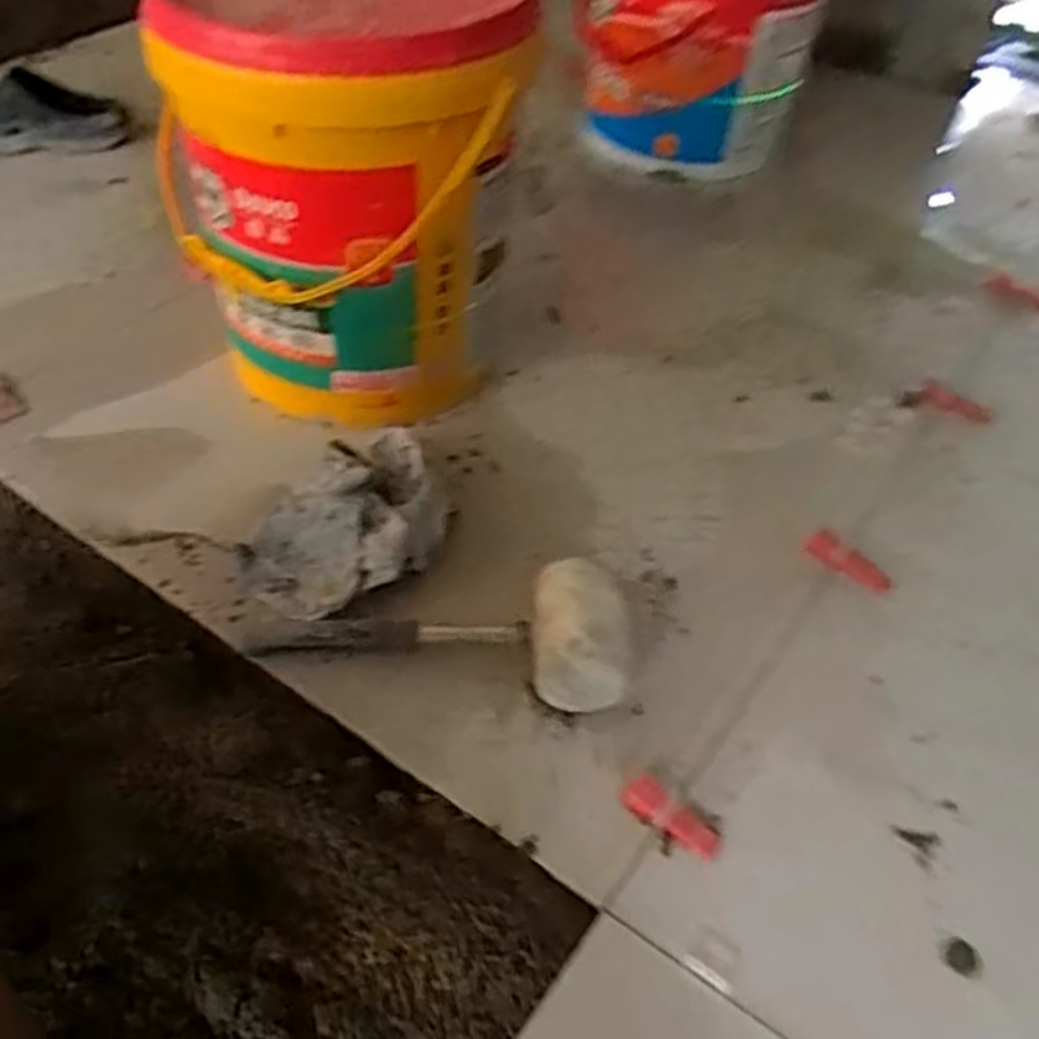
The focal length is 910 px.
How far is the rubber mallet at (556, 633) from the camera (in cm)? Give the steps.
Endpoints: (236, 638), (634, 636)
Physical size ~ 30.5 cm
Size in pixels = sqrt((634 - 236)**2 + (638 - 636)**2) = 398 px
Distance from the camera = focal length * physical size / size in pixels = 910 * 30.5 / 398 = 69.7 cm
